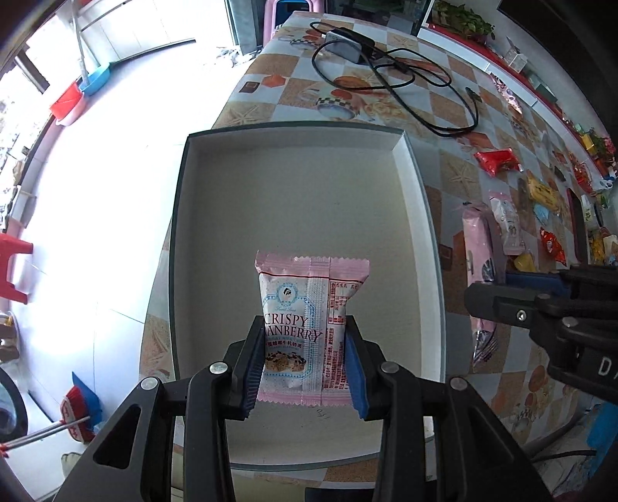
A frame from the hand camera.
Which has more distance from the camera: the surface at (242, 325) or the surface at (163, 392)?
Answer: surface at (242, 325)
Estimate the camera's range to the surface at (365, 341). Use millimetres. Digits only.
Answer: 94
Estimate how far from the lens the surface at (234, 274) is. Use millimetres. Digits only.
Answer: 200
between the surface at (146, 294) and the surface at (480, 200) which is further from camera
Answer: surface at (146, 294)
